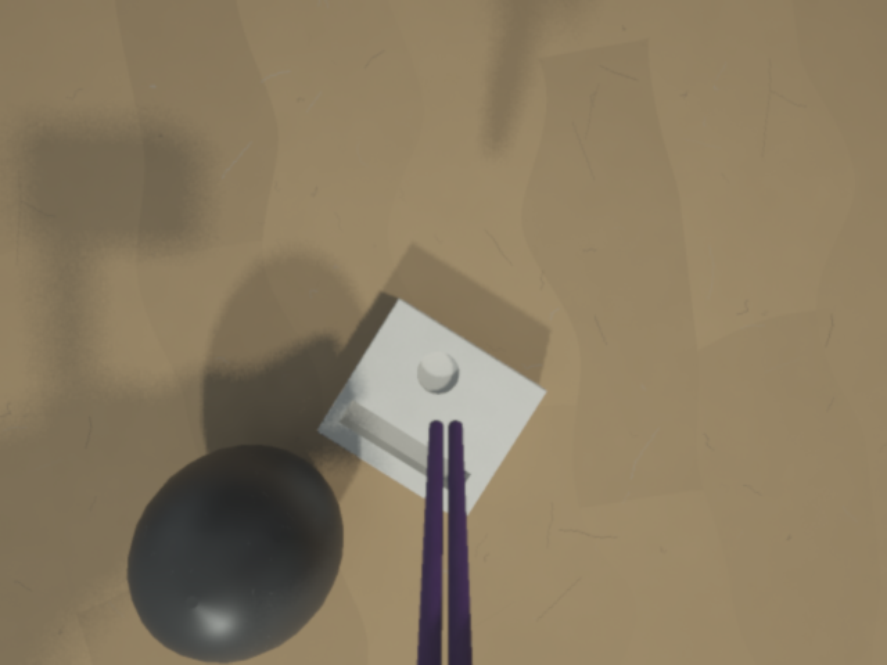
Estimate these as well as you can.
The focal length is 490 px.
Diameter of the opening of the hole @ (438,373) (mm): 16
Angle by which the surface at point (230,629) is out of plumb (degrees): 67
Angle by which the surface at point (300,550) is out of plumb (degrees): 39
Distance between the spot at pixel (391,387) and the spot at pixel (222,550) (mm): 74
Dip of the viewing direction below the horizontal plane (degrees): 88
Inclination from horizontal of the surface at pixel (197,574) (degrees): 10
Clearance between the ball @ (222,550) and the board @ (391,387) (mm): 11
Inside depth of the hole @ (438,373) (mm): 5
